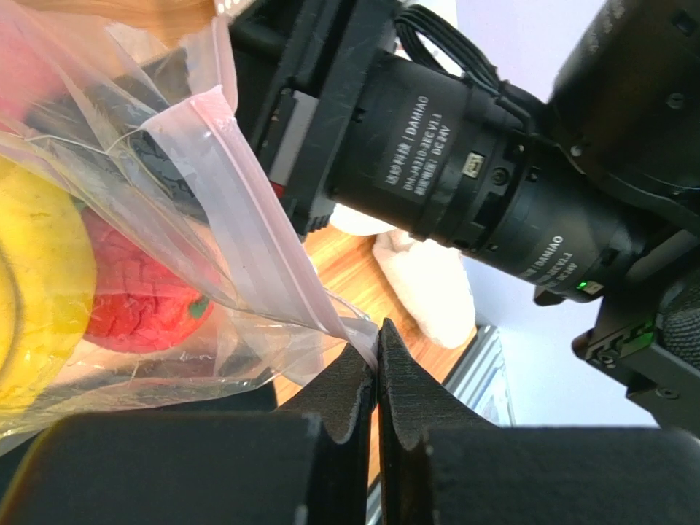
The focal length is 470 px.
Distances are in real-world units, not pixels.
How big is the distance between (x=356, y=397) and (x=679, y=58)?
100mm

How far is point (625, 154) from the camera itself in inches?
4.70

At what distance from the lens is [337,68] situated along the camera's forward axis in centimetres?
13.6

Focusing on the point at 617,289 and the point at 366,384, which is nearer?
the point at 366,384

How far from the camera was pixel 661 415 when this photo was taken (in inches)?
6.08

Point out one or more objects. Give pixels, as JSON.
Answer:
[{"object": "bag", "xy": [235, 208]}, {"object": "red spiky fruit", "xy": [136, 306]}]

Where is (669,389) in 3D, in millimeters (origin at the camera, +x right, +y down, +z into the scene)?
(102, 41, 144)

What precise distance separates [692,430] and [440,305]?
388mm

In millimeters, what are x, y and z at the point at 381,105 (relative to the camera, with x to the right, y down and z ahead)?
(10, -49, 146)

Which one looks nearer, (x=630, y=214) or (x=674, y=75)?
(x=674, y=75)

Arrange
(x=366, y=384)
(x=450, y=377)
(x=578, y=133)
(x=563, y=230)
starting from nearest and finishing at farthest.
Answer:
(x=366, y=384) → (x=578, y=133) → (x=563, y=230) → (x=450, y=377)

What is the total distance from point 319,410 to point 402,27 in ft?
0.413

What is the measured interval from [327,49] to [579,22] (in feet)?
1.578

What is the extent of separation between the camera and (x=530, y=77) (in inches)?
21.82

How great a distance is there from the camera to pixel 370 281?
1.703 ft

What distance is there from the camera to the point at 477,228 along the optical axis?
155 millimetres

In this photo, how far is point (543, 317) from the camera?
2.378ft

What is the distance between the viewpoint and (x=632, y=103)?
11.1cm
